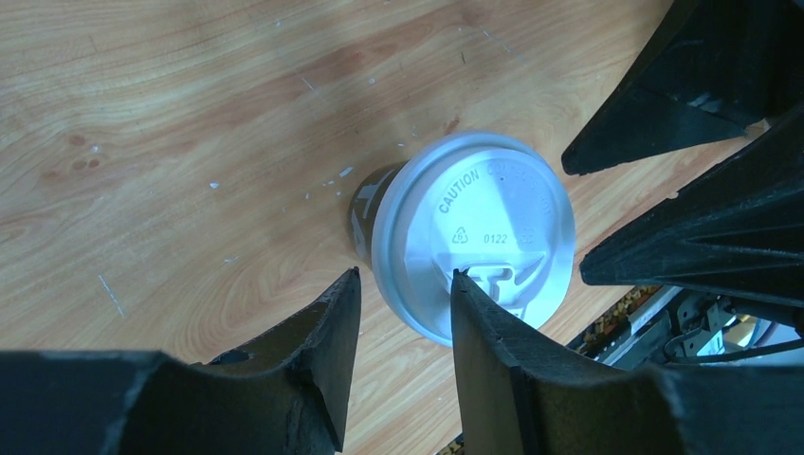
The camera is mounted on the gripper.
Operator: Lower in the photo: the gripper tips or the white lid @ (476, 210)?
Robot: the gripper tips
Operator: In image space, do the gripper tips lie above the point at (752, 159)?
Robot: no
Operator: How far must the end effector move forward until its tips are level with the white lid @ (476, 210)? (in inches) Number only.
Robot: 0.9
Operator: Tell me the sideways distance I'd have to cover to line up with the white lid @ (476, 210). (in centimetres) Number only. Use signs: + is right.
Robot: 2.6
